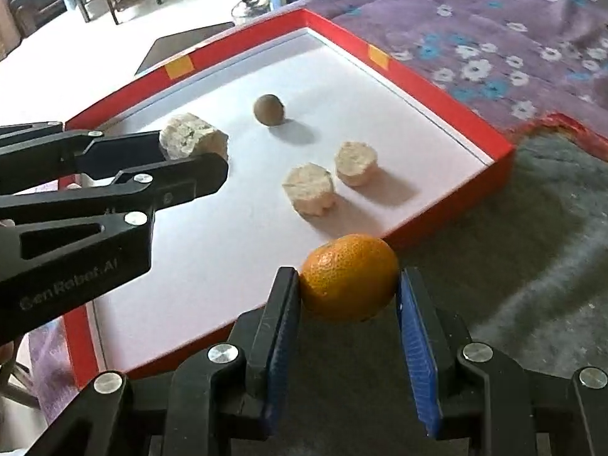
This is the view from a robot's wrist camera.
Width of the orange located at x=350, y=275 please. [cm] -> 3 centimeters
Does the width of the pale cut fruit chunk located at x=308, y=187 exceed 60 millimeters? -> no
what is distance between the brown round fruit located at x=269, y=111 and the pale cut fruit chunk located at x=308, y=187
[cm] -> 8 centimeters
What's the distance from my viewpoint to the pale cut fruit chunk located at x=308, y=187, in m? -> 0.21 meters
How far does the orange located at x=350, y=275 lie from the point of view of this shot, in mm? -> 111 millimeters
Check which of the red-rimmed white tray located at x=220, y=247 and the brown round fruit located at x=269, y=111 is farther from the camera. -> the brown round fruit
